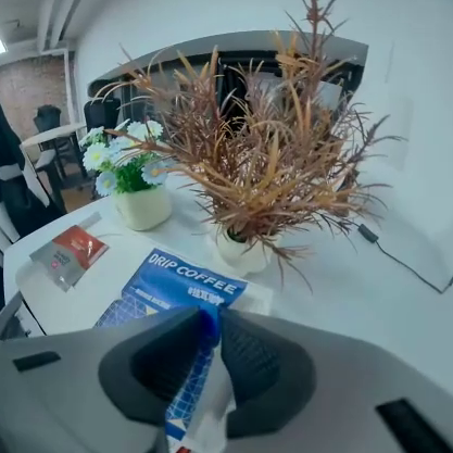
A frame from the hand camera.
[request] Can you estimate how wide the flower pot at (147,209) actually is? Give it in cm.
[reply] Something like 9.6 cm.
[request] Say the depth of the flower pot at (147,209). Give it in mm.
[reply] I'd estimate 274 mm.
